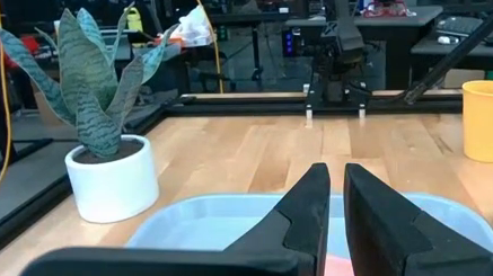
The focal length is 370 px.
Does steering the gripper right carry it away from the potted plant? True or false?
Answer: true
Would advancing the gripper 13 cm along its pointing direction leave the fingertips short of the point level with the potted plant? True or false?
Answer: true
